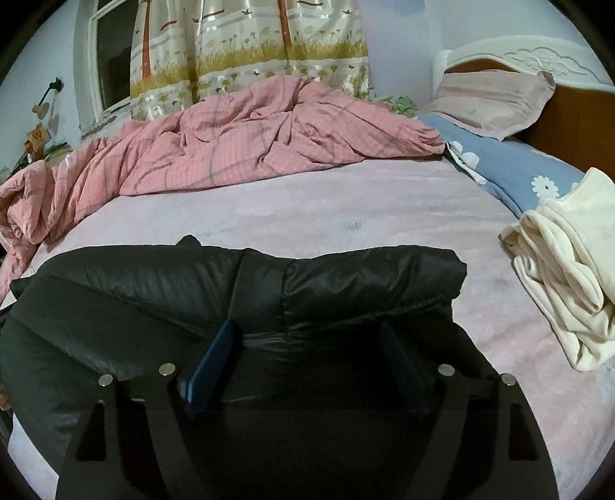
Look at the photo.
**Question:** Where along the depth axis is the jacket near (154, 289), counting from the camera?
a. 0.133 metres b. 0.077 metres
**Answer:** a

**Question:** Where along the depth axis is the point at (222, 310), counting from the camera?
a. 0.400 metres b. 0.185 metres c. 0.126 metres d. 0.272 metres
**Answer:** c

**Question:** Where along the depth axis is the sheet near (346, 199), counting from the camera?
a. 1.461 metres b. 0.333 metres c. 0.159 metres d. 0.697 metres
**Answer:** b

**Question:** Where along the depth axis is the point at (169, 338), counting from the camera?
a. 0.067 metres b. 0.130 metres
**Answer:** b

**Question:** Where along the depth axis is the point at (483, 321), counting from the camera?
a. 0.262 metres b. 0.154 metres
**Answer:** b

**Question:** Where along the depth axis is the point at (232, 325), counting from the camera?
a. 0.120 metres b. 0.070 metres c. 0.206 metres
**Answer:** a

